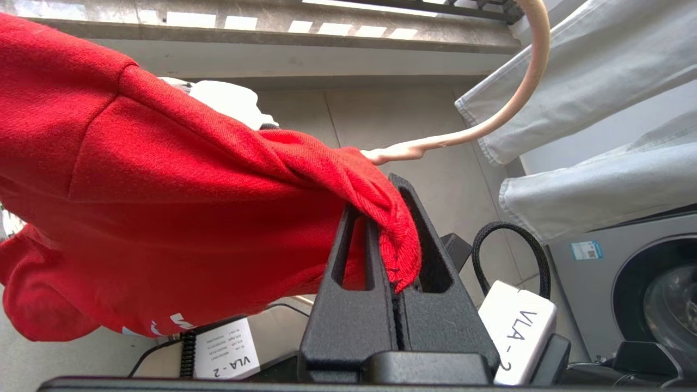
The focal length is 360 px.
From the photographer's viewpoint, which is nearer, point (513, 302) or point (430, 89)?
point (513, 302)

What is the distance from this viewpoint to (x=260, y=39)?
2.652ft

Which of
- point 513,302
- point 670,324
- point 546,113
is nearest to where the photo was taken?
point 513,302

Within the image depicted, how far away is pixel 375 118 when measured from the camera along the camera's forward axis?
123.5 cm

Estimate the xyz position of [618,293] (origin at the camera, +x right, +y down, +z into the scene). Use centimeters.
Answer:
(92.9, 31.8, 120.0)

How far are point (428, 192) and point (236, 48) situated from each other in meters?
0.78

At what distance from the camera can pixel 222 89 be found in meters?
0.62

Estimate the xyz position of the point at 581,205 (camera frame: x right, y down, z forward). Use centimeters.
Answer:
(44.4, 0.8, 66.8)

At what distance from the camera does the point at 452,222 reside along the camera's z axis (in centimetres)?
127.4

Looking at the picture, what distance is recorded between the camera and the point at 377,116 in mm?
1243

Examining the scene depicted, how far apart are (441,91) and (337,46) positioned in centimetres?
64.8

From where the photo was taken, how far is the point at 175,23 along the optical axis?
0.70 metres

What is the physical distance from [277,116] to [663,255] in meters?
1.25

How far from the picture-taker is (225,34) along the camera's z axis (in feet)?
2.50

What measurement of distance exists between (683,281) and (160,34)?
1562 mm

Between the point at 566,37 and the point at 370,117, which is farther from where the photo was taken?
the point at 370,117

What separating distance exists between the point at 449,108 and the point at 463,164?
242 millimetres

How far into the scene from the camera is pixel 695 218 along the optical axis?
3.297ft

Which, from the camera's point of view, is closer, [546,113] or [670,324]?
[546,113]

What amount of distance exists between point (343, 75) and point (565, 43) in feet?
2.11

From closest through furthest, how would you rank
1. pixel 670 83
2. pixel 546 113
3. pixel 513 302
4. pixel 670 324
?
pixel 513 302 < pixel 670 83 < pixel 546 113 < pixel 670 324

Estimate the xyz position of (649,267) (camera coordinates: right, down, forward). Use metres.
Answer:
(0.964, 0.212, 1.117)

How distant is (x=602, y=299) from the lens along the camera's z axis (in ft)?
4.24
